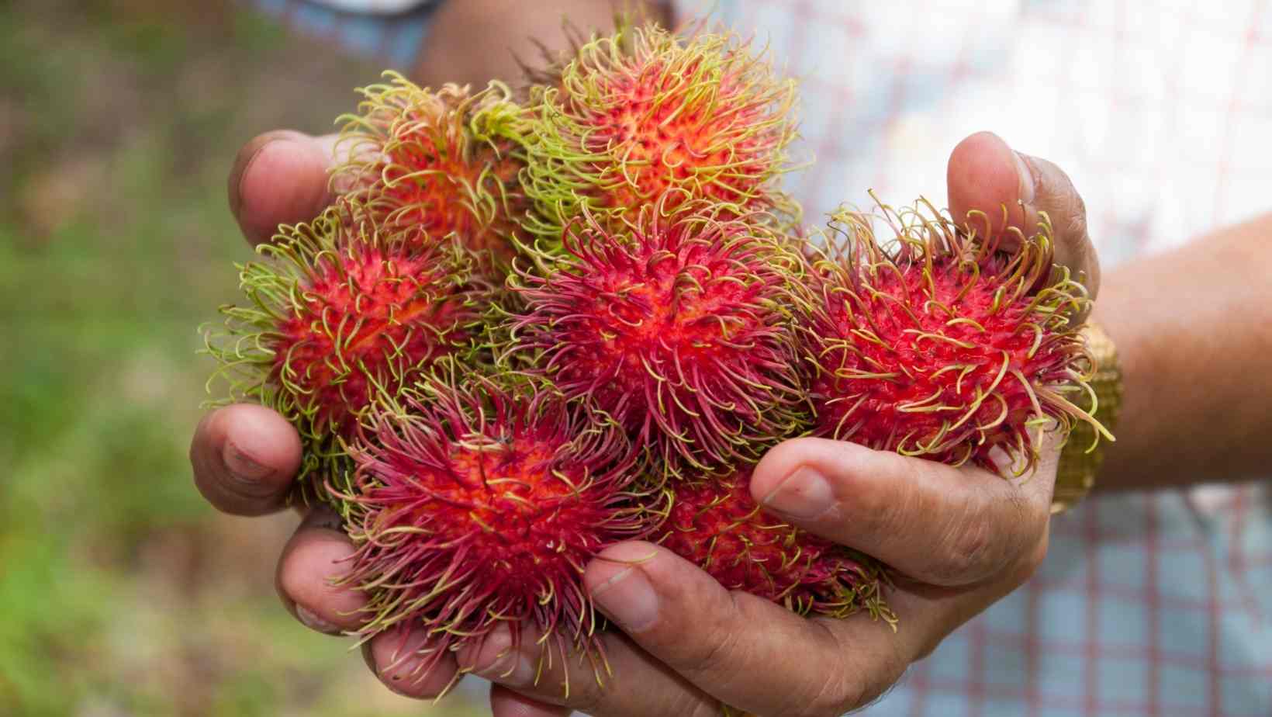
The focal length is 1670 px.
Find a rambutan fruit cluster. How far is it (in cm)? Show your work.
Location: (622, 339)
Edge pixels: (215, 351), (1073, 326)
Size in pixels = √((1073 − 215)² + (351 − 326)²) = 858 px
Actual size ≈ 18.0 cm
Depth = focal length × actual size ÷ size in pixels = 1670 × 18.0 ÷ 858 = 35.0 cm
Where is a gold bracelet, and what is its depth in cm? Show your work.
Location: (1084, 433)
Edge pixels: (1066, 510), (1107, 334)
Size in pixels = √((1107 − 1066)² + (510 − 334)²) = 181 px
Actual size ≈ 4.5 cm
Depth = focal length × actual size ÷ size in pixels = 1670 × 4.5 ÷ 181 = 41.5 cm
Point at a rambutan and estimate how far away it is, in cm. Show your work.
Location: (485, 512)
Edge pixels: (350, 535), (630, 484)
Size in pixels = √((630 − 350)² + (535 − 484)²) = 285 px
Actual size ≈ 5.8 cm
Depth = focal length × actual size ÷ size in pixels = 1670 × 5.8 ÷ 285 = 34.0 cm
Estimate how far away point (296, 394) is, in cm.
36.4
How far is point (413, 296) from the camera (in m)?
0.363
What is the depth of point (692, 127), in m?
0.363
